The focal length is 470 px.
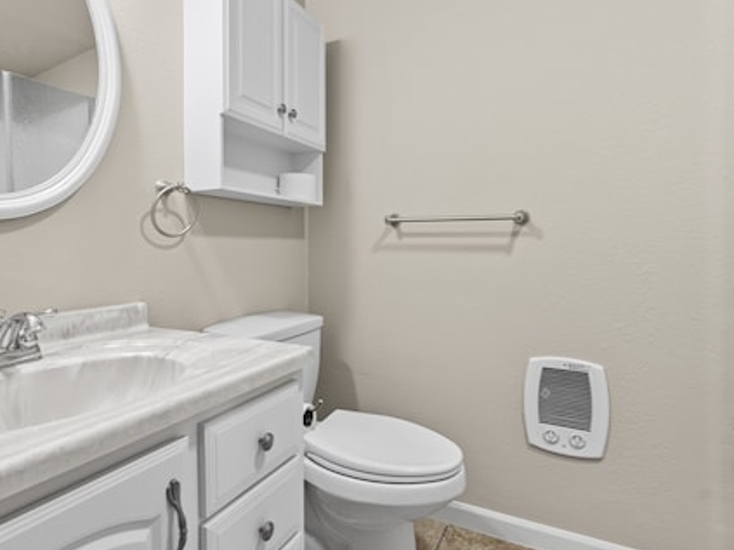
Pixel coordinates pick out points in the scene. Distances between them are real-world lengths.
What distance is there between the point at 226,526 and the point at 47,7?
3.80ft

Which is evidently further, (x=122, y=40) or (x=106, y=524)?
(x=122, y=40)

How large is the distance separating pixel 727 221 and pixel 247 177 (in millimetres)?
1438

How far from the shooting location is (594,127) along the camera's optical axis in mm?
1524

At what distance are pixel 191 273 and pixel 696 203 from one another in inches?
58.8

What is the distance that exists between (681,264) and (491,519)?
1.03 m

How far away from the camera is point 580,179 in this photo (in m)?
1.55

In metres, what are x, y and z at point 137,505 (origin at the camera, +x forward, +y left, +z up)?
(0.60, 0.30, -0.30)

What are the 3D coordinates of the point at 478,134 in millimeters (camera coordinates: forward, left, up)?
(1667, -382, 495)

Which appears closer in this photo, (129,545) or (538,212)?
(129,545)

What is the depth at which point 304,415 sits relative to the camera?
42.0 inches

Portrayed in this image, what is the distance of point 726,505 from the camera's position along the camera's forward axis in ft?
4.76

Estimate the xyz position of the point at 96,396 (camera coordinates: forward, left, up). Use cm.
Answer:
(91, 54, -24)

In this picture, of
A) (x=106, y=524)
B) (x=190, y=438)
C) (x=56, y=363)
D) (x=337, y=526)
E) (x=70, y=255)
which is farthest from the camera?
(x=337, y=526)

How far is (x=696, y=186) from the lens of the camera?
143cm

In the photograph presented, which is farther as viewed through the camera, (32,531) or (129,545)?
(129,545)

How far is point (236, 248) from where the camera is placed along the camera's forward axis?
1579 mm

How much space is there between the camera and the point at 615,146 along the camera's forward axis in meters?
1.51

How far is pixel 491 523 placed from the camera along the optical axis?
1707mm

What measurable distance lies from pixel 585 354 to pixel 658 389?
0.21 m

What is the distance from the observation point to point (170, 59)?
129cm

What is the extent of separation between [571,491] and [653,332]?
1.90 ft

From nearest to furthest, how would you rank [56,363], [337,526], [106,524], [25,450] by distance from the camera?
[25,450] < [106,524] < [56,363] < [337,526]
